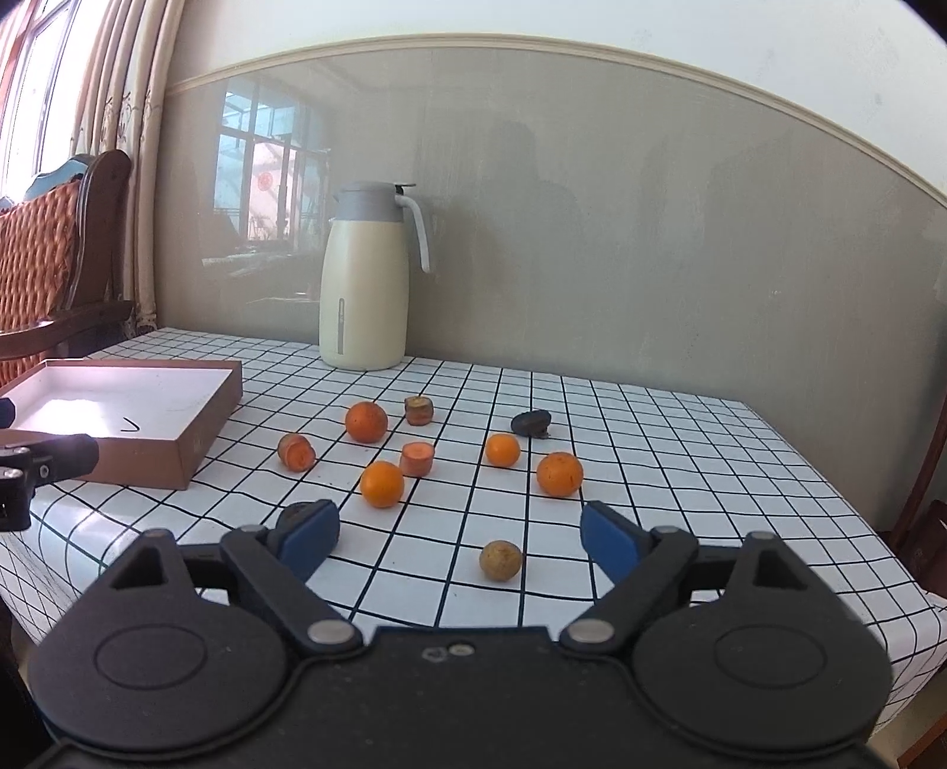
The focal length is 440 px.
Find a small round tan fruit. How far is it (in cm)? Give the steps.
Location: (501, 559)
Endpoints: (481, 551), (519, 570)
Size in the image = √((519 - 481)² + (570 - 551)²) = 42 px
Real size ≈ 2.6 cm
Depth = focal length · real size / size in the image = 440 · 2.6 / 42 = 27.2 cm
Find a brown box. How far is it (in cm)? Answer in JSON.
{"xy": [152, 417], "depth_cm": 40.4}
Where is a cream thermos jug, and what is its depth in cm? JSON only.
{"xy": [363, 300], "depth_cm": 58.5}
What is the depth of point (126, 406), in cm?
41.5
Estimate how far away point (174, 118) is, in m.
0.650
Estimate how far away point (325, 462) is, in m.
0.381
